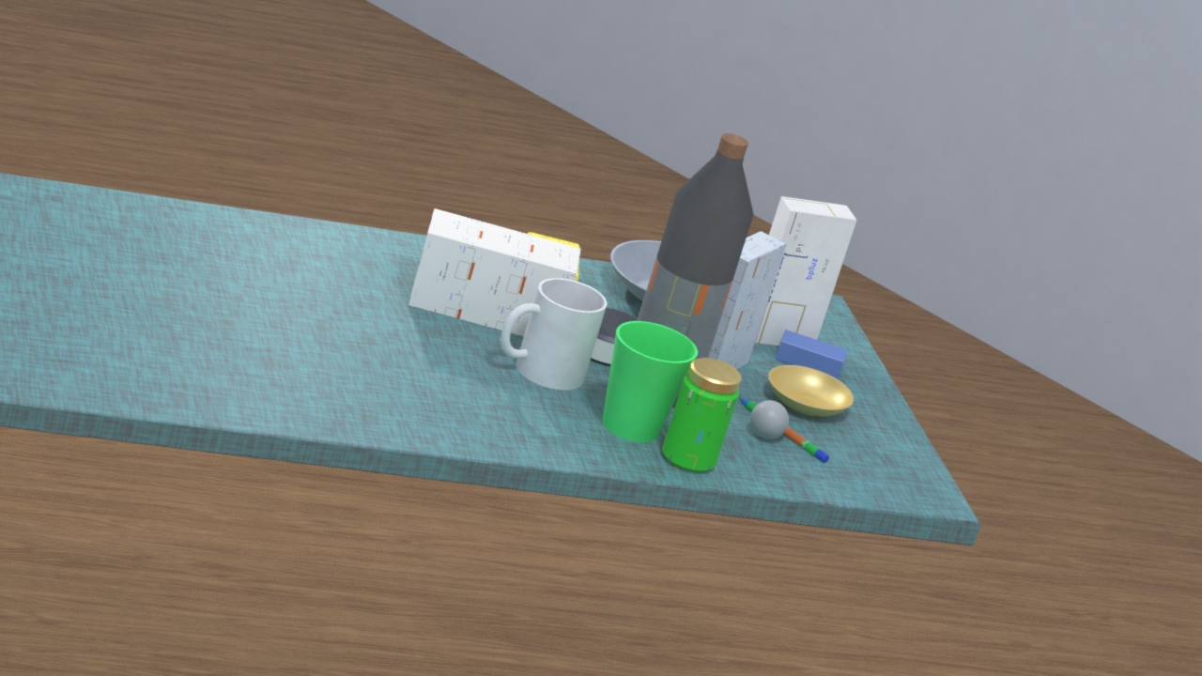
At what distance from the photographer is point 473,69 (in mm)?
6742

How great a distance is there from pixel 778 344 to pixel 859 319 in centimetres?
223.7

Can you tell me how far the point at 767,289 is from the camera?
3.81m

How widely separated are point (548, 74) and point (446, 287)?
2979 mm

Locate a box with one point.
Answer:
(485, 270)

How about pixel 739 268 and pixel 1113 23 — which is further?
pixel 1113 23

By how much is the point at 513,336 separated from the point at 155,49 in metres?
2.79

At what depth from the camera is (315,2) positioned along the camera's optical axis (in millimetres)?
6837

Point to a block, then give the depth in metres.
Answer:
(810,353), 3.876 metres

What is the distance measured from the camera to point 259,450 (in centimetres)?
340.3

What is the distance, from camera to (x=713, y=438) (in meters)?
3.56

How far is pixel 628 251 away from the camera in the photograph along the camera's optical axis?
3983 mm

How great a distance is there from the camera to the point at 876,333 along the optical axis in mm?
6106

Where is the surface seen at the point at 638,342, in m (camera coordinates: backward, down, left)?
(-3.627, 0.005, -0.040)

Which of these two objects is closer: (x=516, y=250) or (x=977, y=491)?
(x=516, y=250)

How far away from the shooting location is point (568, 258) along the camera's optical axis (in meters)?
3.75

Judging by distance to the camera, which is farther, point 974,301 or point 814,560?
point 974,301

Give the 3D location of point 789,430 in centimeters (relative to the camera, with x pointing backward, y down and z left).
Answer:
(-370.8, 10.3, -20.9)

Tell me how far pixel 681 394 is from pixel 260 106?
112.62 inches
